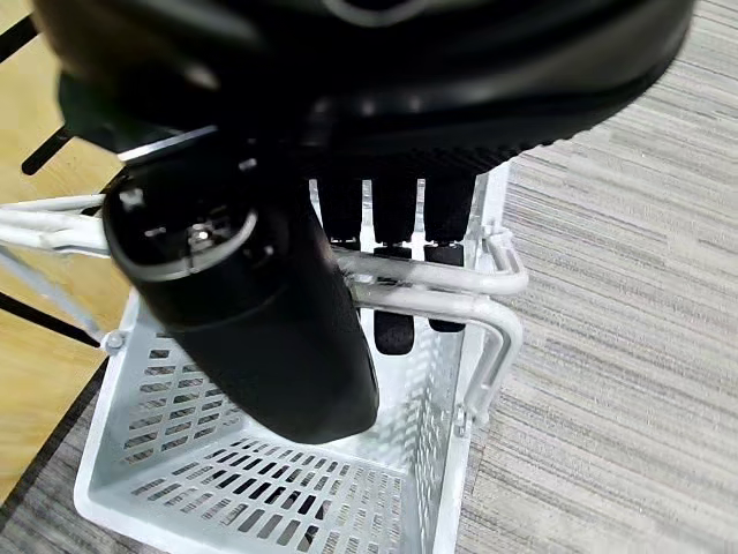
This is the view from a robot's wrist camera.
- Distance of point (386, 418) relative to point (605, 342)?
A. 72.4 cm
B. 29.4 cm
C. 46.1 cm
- C
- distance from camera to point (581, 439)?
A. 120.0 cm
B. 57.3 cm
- B
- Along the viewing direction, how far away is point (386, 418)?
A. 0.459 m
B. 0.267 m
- A
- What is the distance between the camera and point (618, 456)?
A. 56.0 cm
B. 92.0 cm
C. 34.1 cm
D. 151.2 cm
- A
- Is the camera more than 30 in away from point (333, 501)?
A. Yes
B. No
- B
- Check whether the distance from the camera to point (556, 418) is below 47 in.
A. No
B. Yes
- B
